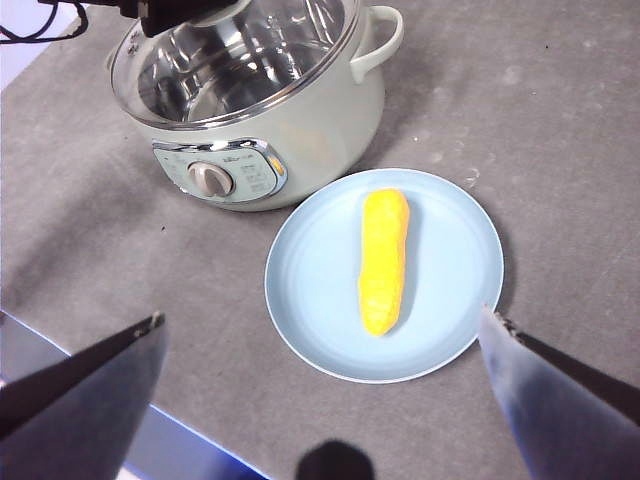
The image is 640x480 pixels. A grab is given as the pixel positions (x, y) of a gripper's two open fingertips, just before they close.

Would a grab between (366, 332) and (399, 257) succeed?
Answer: No

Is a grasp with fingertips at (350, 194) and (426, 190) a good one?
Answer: No

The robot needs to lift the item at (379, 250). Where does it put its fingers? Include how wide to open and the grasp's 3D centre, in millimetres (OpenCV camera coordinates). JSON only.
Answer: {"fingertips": [[355, 267], [419, 266]], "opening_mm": 56, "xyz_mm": [51, 25, 392]}

